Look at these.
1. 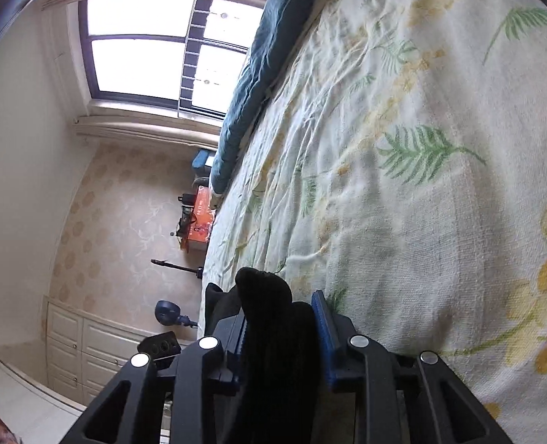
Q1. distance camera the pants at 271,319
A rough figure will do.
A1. 0.1 m

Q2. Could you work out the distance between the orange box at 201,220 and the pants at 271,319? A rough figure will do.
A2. 2.0 m

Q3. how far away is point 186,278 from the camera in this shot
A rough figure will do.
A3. 2.2 m

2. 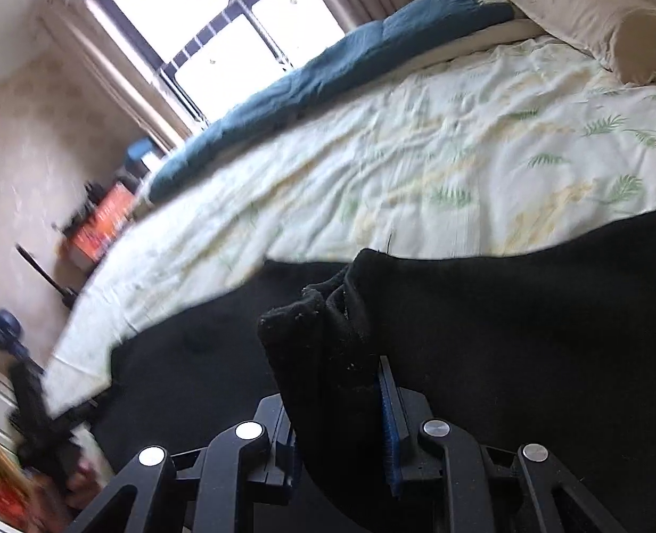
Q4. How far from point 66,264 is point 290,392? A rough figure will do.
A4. 2.4 m

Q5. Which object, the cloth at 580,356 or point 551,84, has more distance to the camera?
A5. point 551,84

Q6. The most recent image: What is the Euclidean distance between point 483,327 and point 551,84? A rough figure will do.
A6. 0.3 m

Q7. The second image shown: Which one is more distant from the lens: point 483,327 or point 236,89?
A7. point 236,89

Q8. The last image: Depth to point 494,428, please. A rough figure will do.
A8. 0.1 m

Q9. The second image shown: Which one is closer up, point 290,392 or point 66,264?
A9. point 290,392

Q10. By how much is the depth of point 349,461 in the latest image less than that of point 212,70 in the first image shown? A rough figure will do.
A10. 1.4 m

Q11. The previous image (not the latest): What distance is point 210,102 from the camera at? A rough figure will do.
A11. 1.8 m

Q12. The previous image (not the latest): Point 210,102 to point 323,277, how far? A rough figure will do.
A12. 2.1 m

